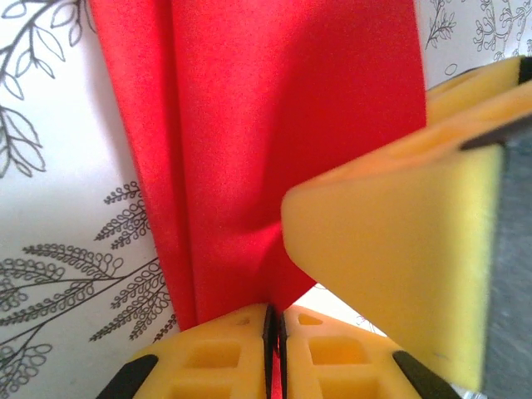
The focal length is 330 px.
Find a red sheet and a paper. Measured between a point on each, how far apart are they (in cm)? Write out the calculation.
Red sheet: pixel (246, 97), depth ≈ 7.2 cm
Paper: pixel (84, 295), depth ≈ 6.6 cm
Difference across the image ≈ 5.4 cm
Depth difference = 7.2 − 6.6 = 0.6 cm
Total distance = √(difference across the image² + depth difference²) = √(5.4² + 0.6²) = 5.4 cm
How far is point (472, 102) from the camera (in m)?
0.076
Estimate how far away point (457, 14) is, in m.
0.140
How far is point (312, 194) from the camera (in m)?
0.059
